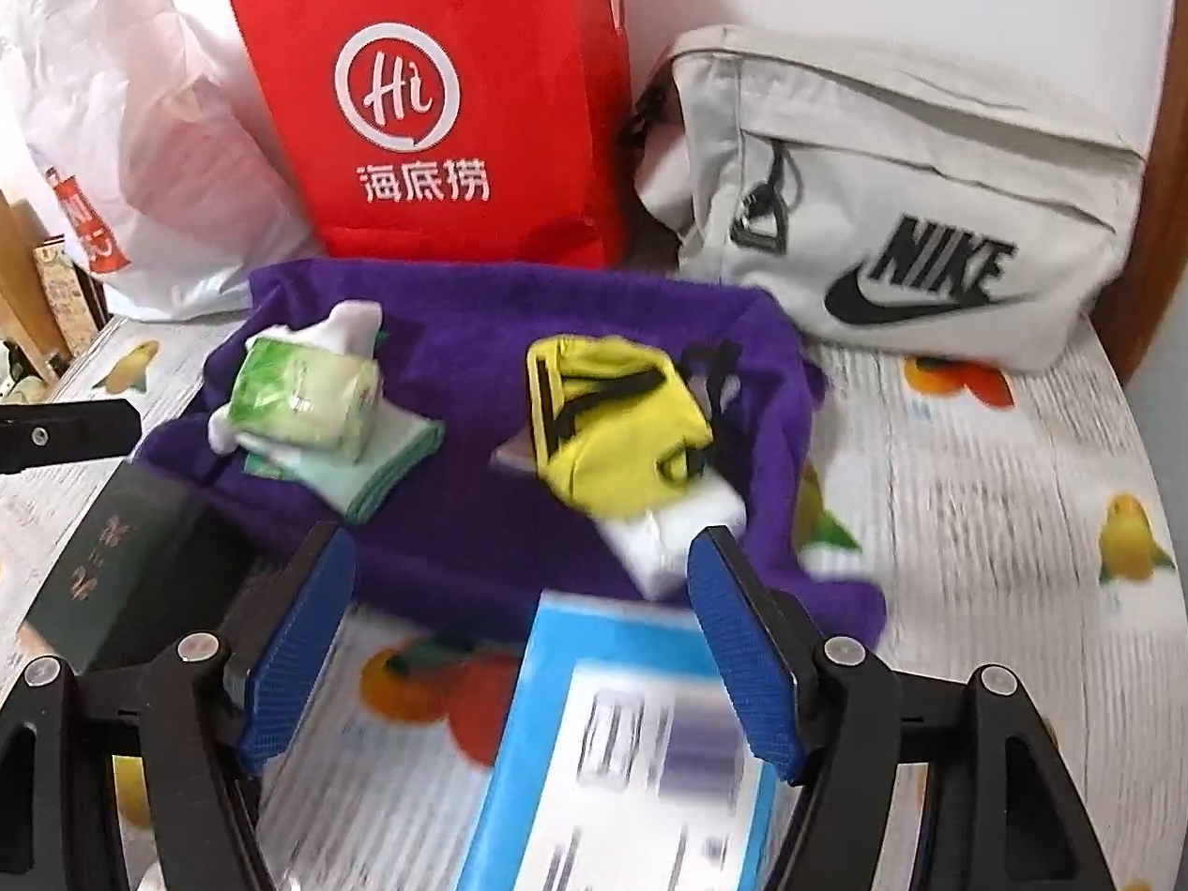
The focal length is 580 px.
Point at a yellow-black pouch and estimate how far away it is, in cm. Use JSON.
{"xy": [621, 437], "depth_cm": 21.9}
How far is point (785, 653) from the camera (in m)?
0.072
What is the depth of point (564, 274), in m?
0.350
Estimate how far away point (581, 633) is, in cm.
17.4
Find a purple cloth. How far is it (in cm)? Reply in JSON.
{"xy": [464, 547], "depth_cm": 26.6}
